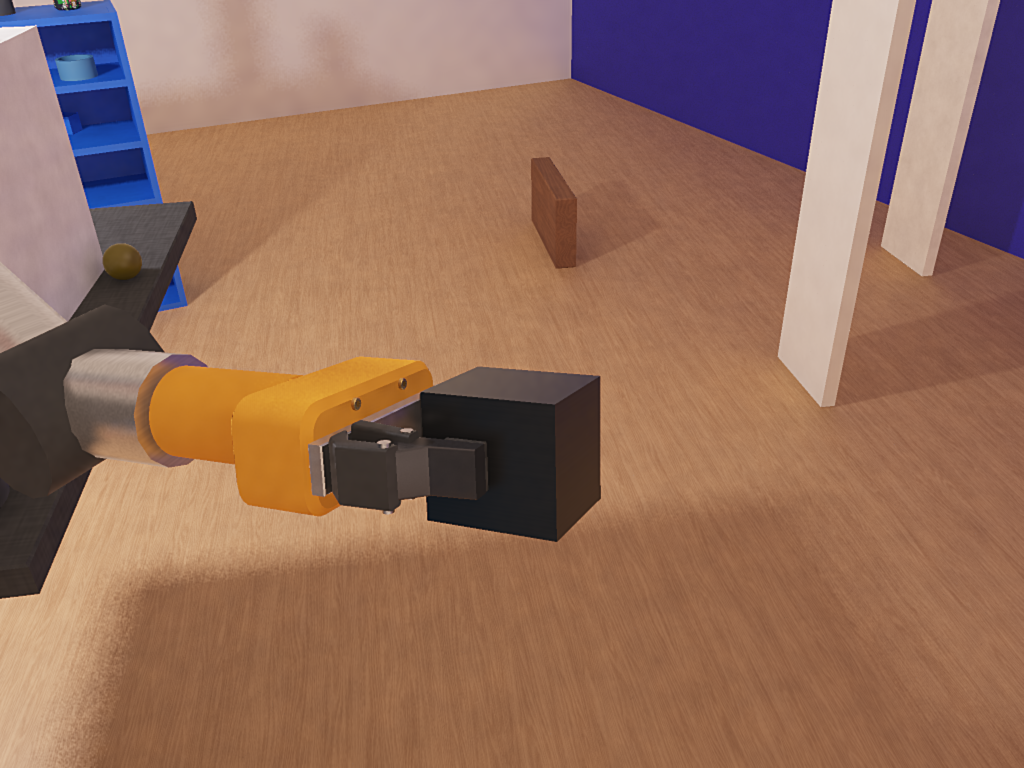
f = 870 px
Input: From the camera, how far is the ball at pixel (122, 261) (m)?
Output: 1.008 metres
Input: What depth does the camera see the spot at (648, 125) at (m)?
Output: 4.147 metres
Input: How far from the camera would you say the block at pixel (522, 448) is (m)?
Output: 0.301 metres
